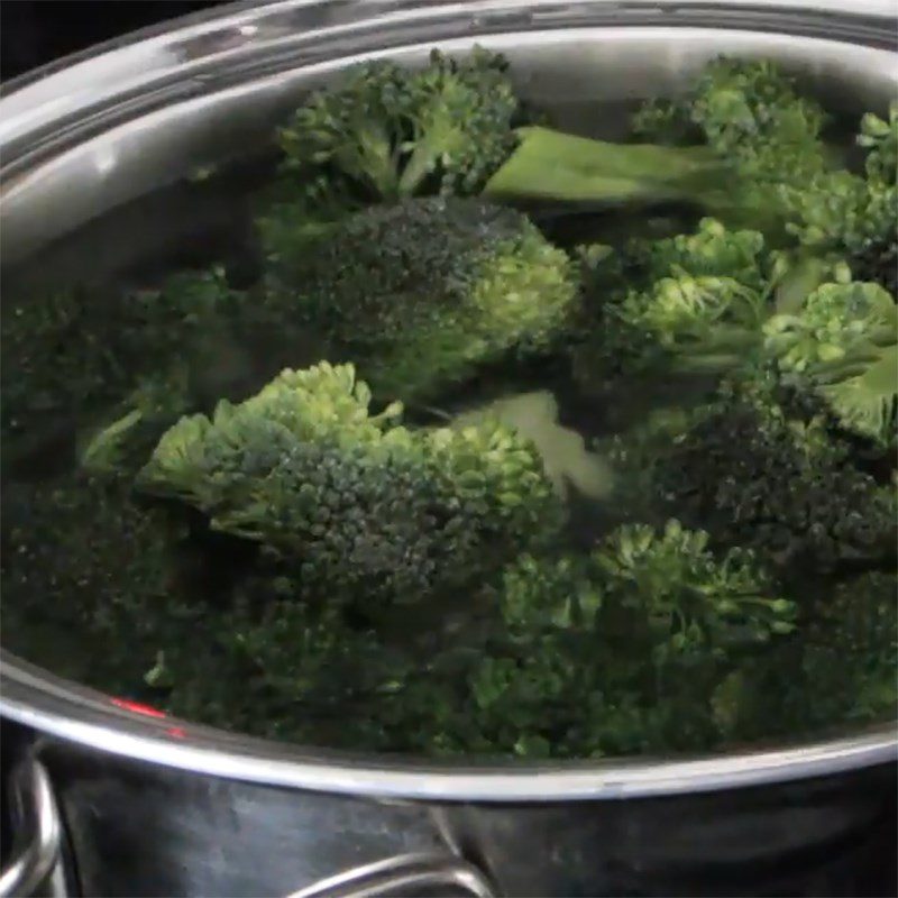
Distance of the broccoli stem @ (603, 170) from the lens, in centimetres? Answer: About 48 centimetres.
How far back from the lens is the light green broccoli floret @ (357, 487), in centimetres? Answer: It's about 39 centimetres away.
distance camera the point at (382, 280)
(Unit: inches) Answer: Somewhere near 17 inches.
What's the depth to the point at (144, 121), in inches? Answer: Estimated at 19 inches.
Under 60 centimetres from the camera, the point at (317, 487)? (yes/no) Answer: Yes
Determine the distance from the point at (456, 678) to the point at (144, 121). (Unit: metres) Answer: Best guess: 0.16 metres.
